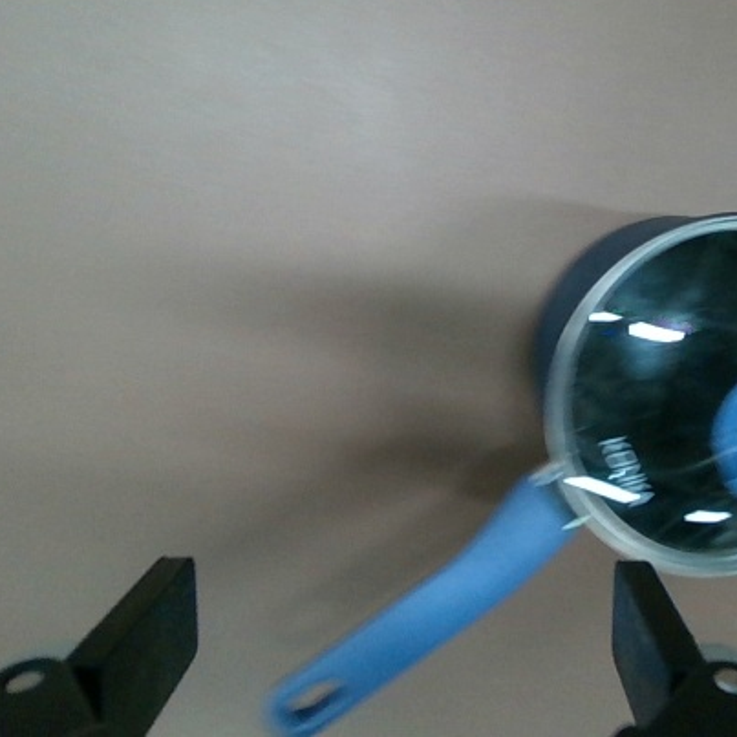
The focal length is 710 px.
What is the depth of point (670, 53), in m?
0.379
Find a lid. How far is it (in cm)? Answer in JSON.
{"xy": [728, 375], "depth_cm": 29.5}
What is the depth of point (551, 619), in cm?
42.8
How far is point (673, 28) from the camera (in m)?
0.377
